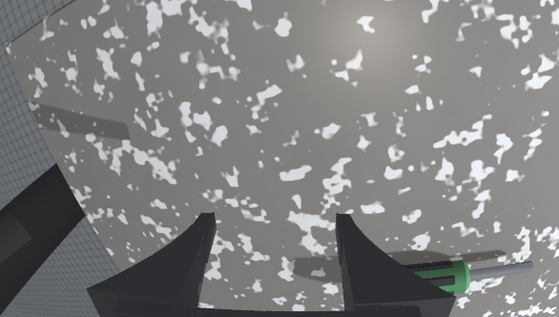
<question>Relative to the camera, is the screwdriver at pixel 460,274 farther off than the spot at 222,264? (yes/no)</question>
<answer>No.</answer>
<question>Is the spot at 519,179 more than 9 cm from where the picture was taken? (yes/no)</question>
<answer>Yes.</answer>
